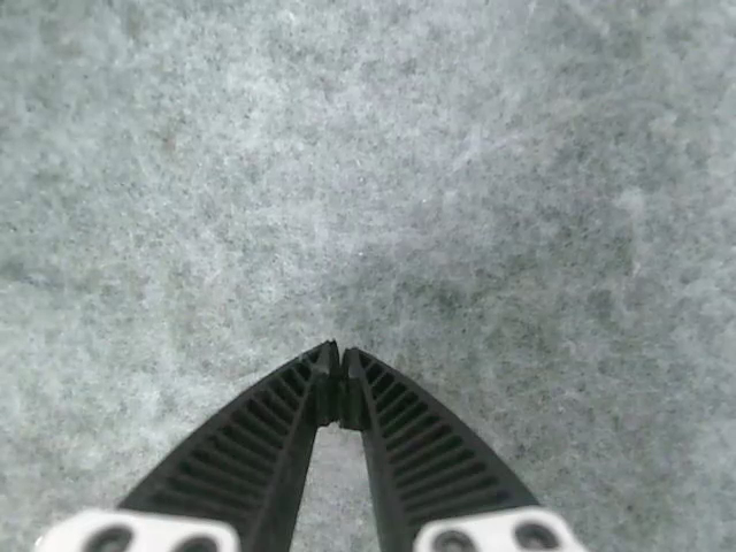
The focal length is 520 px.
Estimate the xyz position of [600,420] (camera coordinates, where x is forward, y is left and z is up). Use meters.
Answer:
(0.131, -0.056, -0.036)

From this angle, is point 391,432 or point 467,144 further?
point 467,144

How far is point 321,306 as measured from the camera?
0.454 feet

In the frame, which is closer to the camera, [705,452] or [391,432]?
[391,432]

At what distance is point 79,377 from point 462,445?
108 millimetres

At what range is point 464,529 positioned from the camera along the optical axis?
0.075 metres

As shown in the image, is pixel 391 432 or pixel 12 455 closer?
pixel 391 432

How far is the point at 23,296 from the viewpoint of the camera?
0.476ft

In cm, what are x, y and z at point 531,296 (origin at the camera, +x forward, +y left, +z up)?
(13.4, -4.0, -0.5)

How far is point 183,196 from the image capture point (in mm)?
143

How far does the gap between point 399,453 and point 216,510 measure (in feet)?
0.104

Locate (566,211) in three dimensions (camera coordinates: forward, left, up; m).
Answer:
(0.135, -0.049, 0.017)

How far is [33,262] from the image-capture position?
145 mm

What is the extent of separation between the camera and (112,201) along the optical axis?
14.5 cm

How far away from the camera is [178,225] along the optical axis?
5.63 inches

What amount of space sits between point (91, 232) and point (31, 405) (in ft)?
0.165

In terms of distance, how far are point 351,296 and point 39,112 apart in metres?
0.104

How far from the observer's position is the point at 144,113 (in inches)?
5.75

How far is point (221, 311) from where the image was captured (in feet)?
0.460

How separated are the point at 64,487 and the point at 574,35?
183 mm
